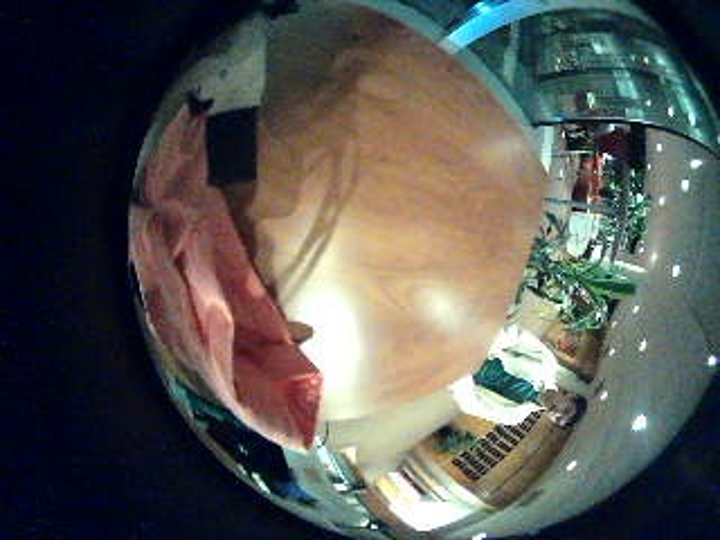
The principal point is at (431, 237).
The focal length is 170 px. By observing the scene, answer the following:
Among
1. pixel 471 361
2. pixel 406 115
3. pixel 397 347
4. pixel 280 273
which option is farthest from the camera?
pixel 471 361

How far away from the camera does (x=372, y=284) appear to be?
175mm

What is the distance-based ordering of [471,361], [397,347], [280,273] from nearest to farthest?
[280,273] → [397,347] → [471,361]

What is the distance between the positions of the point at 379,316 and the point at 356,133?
198 millimetres

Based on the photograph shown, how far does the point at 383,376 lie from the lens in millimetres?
213

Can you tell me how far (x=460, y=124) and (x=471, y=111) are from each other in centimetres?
3.6

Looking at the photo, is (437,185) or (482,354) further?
(482,354)

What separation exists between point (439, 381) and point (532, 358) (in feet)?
2.334

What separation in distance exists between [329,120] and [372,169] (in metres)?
0.062

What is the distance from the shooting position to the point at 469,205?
0.766ft

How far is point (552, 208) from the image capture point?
262.8 centimetres

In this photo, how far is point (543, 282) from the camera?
84.6 cm

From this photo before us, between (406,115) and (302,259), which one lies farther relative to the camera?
(406,115)

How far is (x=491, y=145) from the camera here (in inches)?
9.26

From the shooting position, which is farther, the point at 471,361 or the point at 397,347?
the point at 471,361

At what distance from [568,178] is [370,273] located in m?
4.294

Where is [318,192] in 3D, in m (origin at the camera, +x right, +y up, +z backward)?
(-0.099, 0.039, -0.127)

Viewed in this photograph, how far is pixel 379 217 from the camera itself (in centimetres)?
16.5

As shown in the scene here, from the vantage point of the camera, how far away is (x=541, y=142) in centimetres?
85.0

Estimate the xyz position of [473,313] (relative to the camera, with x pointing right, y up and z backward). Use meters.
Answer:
(0.081, -0.148, -0.306)

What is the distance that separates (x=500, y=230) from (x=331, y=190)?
269 millimetres

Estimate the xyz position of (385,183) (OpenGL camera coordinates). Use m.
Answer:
(-0.046, 0.054, -0.160)

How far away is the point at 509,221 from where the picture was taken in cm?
30.7
